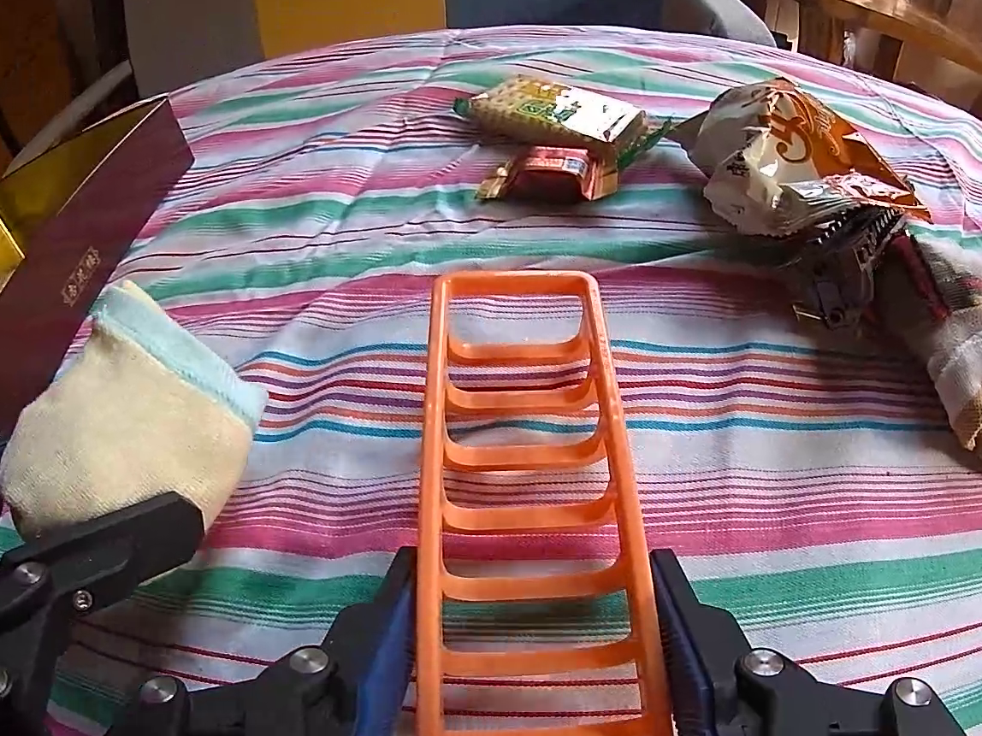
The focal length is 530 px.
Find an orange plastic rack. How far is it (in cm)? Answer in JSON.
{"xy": [652, 727], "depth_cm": 8.5}
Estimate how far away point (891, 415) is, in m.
0.151
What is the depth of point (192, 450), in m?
0.112
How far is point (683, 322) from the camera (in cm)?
17.5
